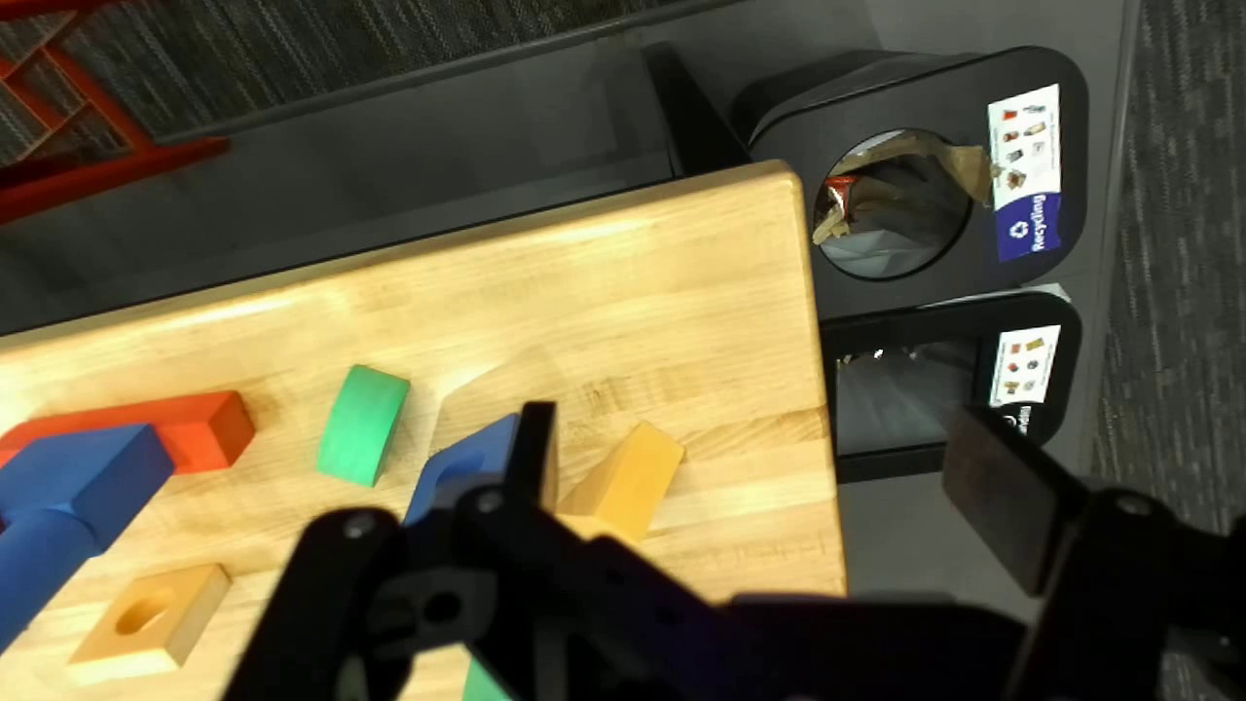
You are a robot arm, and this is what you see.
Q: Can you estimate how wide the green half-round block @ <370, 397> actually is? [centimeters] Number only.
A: 3.7
